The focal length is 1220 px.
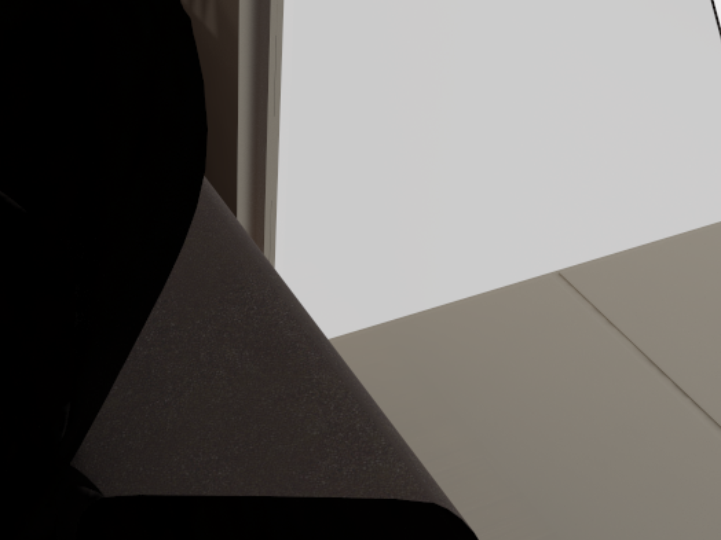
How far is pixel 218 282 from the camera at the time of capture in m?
1.05

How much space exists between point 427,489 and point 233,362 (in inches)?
7.5

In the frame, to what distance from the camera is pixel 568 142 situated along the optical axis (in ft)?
3.54

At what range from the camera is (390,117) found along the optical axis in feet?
4.45

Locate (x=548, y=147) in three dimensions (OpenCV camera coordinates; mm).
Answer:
(167, -110, 1109)

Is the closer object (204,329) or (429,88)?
(204,329)

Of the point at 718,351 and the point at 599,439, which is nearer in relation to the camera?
the point at 718,351

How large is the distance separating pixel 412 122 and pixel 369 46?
0.36ft

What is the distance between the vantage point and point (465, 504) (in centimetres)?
144

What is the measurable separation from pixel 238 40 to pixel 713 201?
2.66 ft

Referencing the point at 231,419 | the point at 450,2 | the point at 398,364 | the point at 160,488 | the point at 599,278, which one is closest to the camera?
the point at 160,488

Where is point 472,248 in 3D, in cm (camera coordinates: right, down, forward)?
(11, -2, 127)

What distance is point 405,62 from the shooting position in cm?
130

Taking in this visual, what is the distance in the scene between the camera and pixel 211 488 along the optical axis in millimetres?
871

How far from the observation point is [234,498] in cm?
143

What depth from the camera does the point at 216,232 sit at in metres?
1.11

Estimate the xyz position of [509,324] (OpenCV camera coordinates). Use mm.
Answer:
(149, 55, 1246)

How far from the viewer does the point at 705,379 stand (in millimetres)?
1004

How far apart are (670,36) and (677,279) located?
0.20 meters

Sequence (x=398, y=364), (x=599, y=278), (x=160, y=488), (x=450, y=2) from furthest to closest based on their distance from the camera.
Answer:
(x=398, y=364)
(x=450, y=2)
(x=599, y=278)
(x=160, y=488)

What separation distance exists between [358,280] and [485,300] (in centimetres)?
30

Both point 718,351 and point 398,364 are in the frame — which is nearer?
point 718,351

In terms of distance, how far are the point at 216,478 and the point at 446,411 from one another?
0.58 meters
